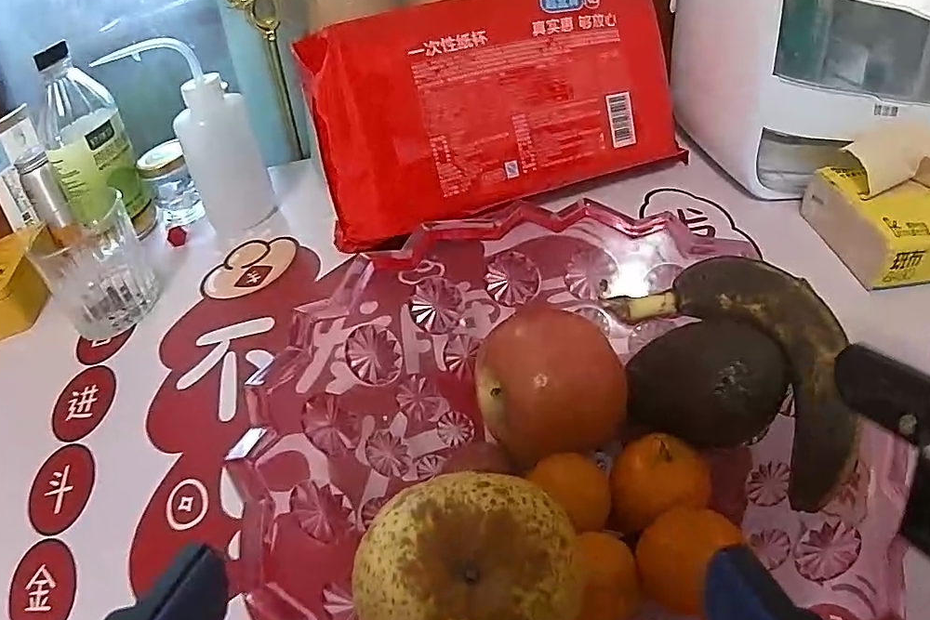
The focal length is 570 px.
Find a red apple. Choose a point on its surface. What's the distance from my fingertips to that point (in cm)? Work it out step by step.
Where the fingertips would meet: pixel (457, 537), depth: about 13.1 cm
Red apple: pixel (550, 382), depth: about 23.5 cm
Ahead = object depth - fingertip depth = 23.5 - 13.1 = 10.4 cm
Right of the fingertips: about 3.8 cm
Down from the fingertips: about -3.7 cm
Distance = sqrt(ahead^2 + right^2 + down^2) = sqrt(10.4^2 + 3.8^2 + (-3.7)^2) = 11.7 cm
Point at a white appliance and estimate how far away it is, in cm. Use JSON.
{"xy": [806, 28], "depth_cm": 28.3}
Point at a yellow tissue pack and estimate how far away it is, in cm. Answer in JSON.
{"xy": [894, 217], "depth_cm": 30.8}
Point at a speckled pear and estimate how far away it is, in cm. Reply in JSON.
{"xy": [467, 574], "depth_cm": 15.1}
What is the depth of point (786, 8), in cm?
27.2
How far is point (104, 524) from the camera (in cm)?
26.5
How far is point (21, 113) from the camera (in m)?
0.39
